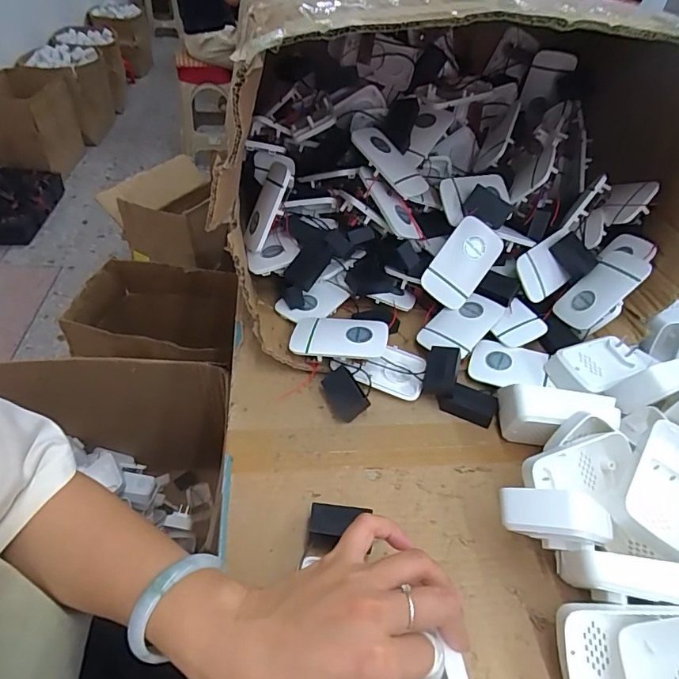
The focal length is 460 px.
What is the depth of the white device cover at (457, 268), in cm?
51.0
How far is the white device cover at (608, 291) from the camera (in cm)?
51.1
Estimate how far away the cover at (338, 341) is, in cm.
46.8
